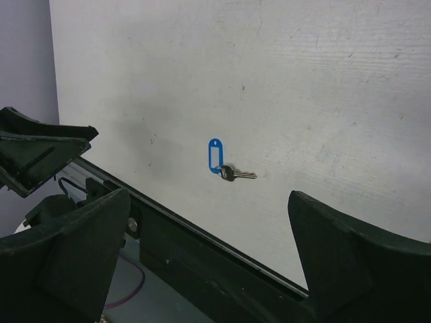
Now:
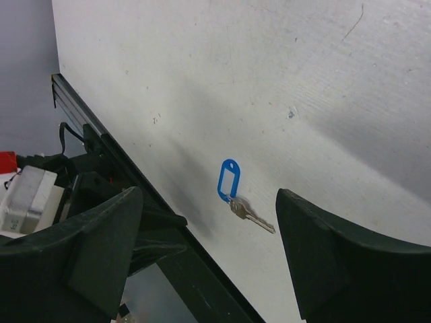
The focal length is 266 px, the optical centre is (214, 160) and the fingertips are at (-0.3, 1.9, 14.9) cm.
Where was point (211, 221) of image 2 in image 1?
[208, 200]
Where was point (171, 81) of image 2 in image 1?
[161, 104]
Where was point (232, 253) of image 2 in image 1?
[231, 218]
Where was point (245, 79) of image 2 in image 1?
[211, 79]
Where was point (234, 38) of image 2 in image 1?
[199, 58]
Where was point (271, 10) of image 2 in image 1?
[216, 36]
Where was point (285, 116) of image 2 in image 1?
[240, 90]
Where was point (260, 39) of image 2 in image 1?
[214, 53]
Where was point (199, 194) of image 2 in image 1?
[194, 181]
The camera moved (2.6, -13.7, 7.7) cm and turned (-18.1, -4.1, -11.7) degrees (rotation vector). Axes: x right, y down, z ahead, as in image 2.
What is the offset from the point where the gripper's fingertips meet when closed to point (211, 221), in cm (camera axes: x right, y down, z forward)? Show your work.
Same point in image 1: (208, 200)
Lens distortion: small
Without the rotation = (208, 200) rotated by (18.1, 4.1, 11.7) degrees = (228, 116)
Parallax in y = 116 − 221 = -105 px
Pixels from centre = 116 − 160 = -44 px
Depth = (focal length × move down − pixels from centre × move ahead) / parallax = (266 × (-13.7) − (-44) × 7.7) / (-105) = (-3644.2 − (-338.8)) / (-105) = -3305.4 / (-105) = 31.5 cm
Right of the camera = (x − centre x) × depth / focal length = (211 − 214) × 31.5 / 266 = -0.4 cm
Down from the camera = (y − centre y) × depth / focal length = (221 − 160) × 31.5 / 266 = 7.2 cm
From the fingertips = (right, down, depth) − fingertips = (-0.4, 7.2, 31.5) − (-0.3, 1.9, 14.9) = (-0.1, 5.3, 16.6) cm
Between the fingers? no
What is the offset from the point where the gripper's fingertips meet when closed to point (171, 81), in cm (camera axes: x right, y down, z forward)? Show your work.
Same point in image 1: (161, 104)
Lens distortion: small
Without the rotation = (161, 104) rotated by (18.1, 4.1, 11.7) degrees = (198, -1)
Parallax in y = -1 − 81 = -82 px
Pixels from centre = -1 − 160 = -161 px
Depth = (focal length × move down − pixels from centre × move ahead) / parallax = (266 × (-13.7) − (-161) × 7.7) / (-82) = (-3644.2 − (-1239.7)) / (-82) = -2404.5 / (-82) = 29.3 cm
Right of the camera = (x − centre x) × depth / focal length = (171 − 214) × 29.3 / 266 = -4.7 cm
Down from the camera = (y − centre y) × depth / focal length = (81 − 160) × 29.3 / 266 = -8.7 cm
From the fingertips = (right, down, depth) − fingertips = (-4.7, -8.7, 29.3) − (-0.3, 1.9, 14.9) = (-4.4, -10.6, 14.4) cm
Between the fingers? no
